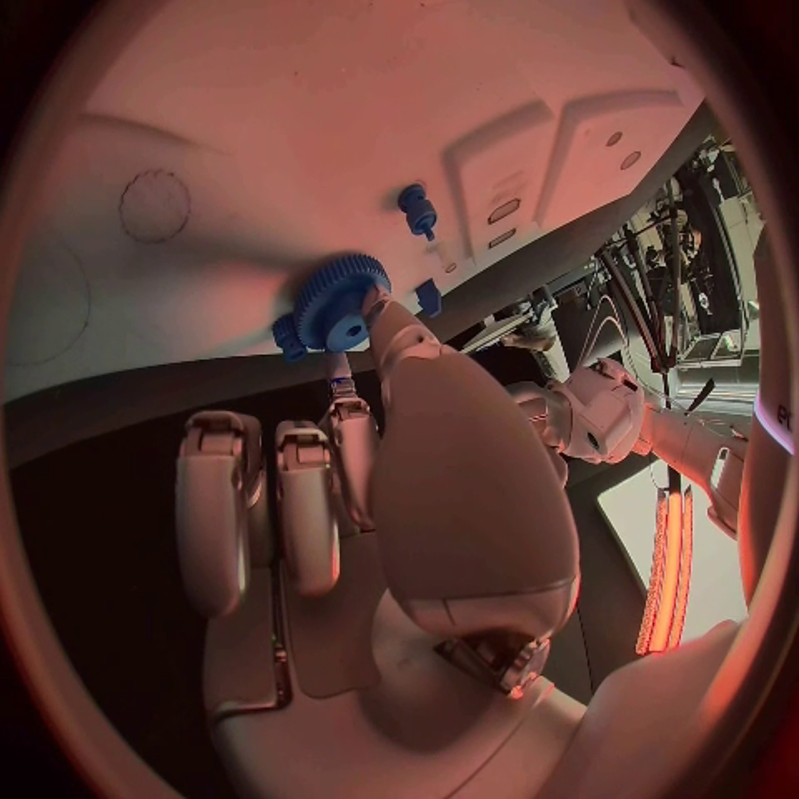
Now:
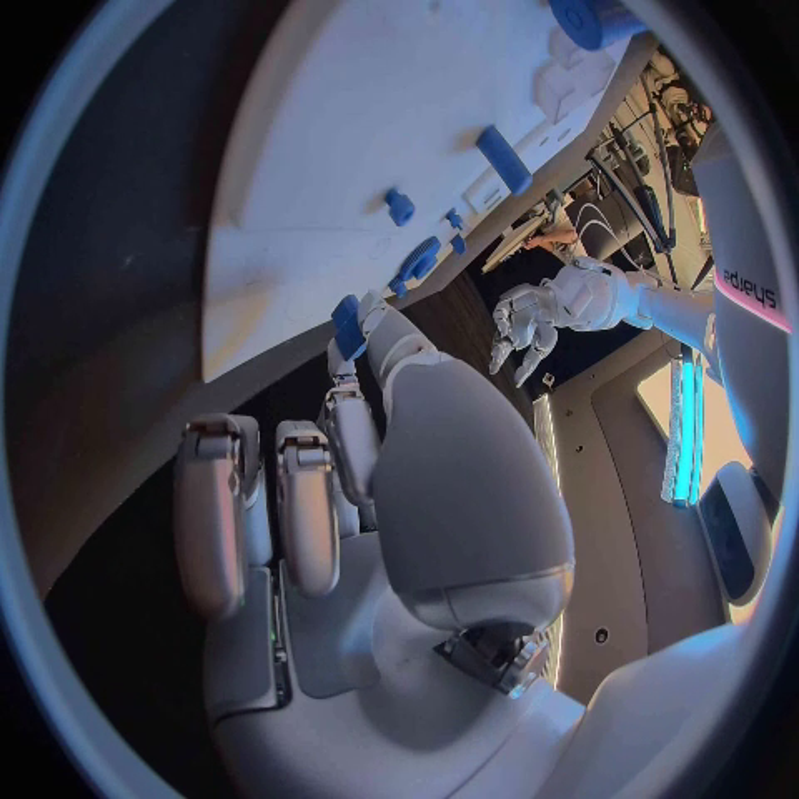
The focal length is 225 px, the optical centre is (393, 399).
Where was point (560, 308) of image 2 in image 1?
[576, 431]
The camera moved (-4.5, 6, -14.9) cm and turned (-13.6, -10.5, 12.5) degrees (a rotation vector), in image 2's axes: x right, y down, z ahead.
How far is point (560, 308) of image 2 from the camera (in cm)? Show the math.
Match in image 1: (576, 431)
Lens distortion: too large to triangulate
Estimated depth ≈ 30.2 cm
